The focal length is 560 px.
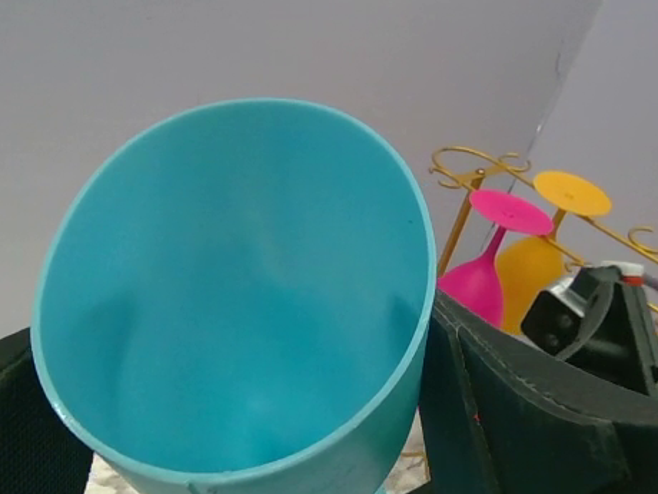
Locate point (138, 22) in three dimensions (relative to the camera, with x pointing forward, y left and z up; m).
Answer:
(0.491, 0.173, 0.204)

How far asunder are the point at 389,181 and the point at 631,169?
74.4 centimetres

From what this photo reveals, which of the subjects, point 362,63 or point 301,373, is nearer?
point 301,373

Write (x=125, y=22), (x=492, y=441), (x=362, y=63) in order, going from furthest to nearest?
(x=362, y=63)
(x=125, y=22)
(x=492, y=441)

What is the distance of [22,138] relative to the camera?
500mm

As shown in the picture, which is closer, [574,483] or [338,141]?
[574,483]

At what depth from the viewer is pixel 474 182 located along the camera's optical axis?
579mm

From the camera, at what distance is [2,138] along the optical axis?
491 mm

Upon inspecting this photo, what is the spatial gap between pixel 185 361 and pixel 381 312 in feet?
0.187

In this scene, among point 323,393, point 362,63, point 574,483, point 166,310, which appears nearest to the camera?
point 574,483

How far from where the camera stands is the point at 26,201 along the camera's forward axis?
1.765 feet

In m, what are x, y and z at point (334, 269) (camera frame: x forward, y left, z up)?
(0.157, -0.001, -0.006)

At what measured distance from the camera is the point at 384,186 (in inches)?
5.01

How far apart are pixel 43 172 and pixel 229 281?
17.89 inches

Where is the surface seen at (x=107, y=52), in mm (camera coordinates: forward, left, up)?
(494, 202, 178)

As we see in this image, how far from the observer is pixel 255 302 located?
0.168m

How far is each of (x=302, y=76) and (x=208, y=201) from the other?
0.497 metres

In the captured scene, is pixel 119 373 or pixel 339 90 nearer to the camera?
pixel 119 373

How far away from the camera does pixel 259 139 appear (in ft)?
0.453

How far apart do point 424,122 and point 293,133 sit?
2.082 ft

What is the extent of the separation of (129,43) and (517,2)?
47.4 cm

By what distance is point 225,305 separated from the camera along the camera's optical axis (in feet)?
0.539

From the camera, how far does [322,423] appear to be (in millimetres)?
184
